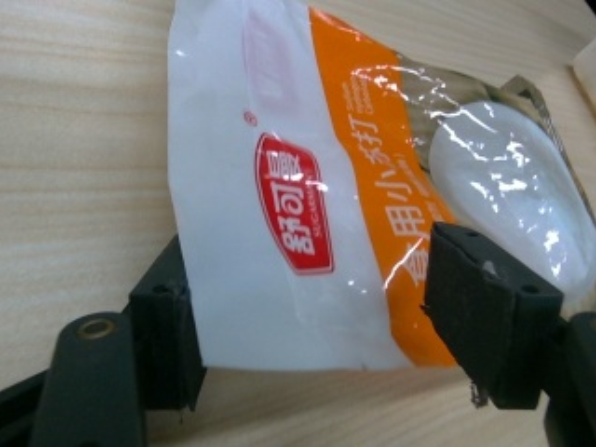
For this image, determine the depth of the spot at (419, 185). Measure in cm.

Estimated at 13.3 centimetres.

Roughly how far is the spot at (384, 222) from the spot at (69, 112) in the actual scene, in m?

I get 0.094 metres.

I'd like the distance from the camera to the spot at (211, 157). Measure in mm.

Roughly 89 millimetres from the viewpoint.

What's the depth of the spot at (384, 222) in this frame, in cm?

11.0 centimetres from the camera.

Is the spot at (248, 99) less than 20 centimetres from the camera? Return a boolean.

True

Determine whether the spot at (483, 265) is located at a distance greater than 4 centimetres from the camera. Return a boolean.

True

